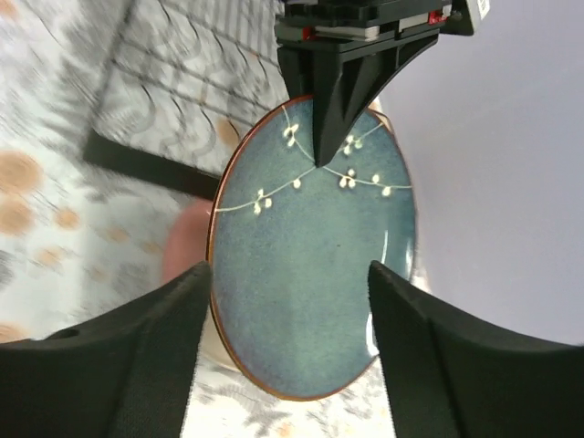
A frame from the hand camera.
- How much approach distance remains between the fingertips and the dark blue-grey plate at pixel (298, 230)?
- 0.069 m
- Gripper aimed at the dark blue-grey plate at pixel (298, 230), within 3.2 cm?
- no
